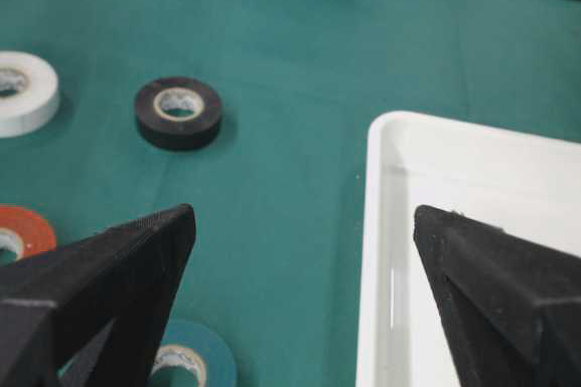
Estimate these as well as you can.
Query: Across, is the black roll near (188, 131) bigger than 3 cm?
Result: Yes
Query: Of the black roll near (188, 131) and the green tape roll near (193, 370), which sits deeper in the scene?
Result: The black roll
